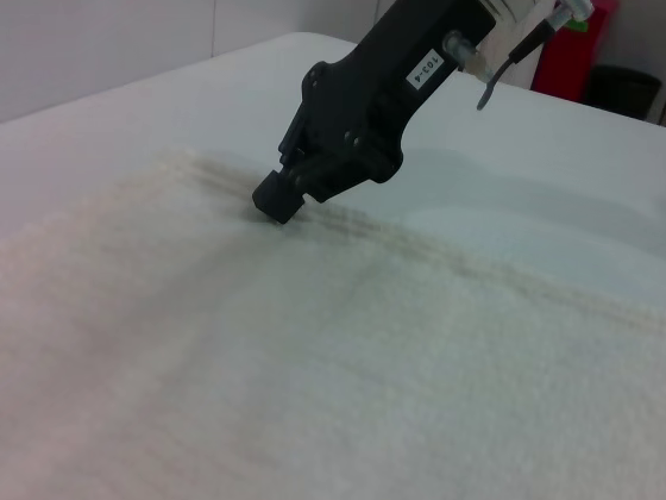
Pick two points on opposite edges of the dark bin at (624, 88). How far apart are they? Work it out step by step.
True size ≈ 27.3 cm
Opposite edges: (588, 81), (653, 99)
Size in the image = sqrt((653 - 588)^2 + (99 - 81)^2) = 67 px
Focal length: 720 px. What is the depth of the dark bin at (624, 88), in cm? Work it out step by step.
Distance from the camera = focal length * true size / size in the image = 720 * 27.3 / 67 = 293.4 cm
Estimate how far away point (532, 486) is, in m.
0.25
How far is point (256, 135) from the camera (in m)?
0.50
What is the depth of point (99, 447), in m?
0.23
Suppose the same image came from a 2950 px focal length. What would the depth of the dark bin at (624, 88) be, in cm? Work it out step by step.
Distance from the camera = focal length * true size / size in the image = 2950 * 27.3 / 67 = 1202.0 cm
